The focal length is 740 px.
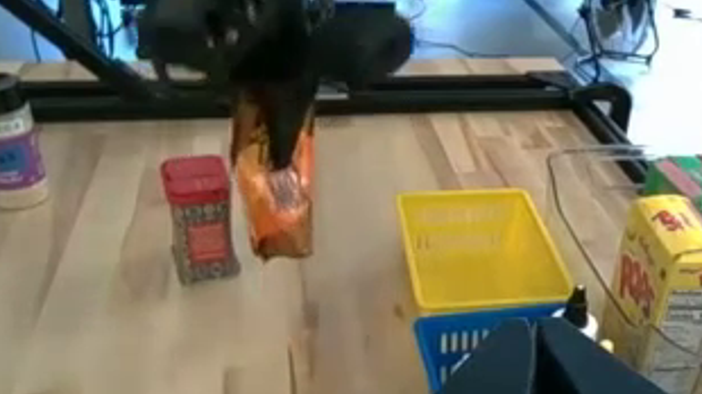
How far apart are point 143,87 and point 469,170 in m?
0.372

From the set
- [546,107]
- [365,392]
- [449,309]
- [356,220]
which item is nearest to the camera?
[365,392]

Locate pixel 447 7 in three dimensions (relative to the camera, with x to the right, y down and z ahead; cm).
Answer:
(48.5, -93.4, 368.7)

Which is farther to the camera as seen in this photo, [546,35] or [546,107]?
[546,35]

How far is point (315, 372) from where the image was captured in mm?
515

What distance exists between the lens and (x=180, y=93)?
87.2 cm

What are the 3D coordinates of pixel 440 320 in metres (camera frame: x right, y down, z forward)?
(0.058, 0.079, 0.469)

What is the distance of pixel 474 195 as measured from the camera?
0.610m

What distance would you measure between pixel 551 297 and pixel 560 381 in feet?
1.524

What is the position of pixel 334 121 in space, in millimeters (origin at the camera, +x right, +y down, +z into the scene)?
(-16, -86, 867)

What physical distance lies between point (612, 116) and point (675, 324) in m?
0.491

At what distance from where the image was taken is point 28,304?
58.4 cm

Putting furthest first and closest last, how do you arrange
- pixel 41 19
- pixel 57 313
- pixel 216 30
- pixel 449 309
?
pixel 41 19
pixel 57 313
pixel 449 309
pixel 216 30

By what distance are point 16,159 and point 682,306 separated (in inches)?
21.78

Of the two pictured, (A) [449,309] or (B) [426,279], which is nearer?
(A) [449,309]

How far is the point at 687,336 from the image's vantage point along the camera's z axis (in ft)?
1.420

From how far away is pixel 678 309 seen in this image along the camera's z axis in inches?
16.62

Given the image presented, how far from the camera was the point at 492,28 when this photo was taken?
11.331 feet

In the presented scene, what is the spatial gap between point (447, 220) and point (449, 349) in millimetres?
165

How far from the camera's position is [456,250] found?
2.025 ft

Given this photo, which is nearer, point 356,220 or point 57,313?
point 57,313

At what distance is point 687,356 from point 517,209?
210 millimetres

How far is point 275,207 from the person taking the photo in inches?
19.69
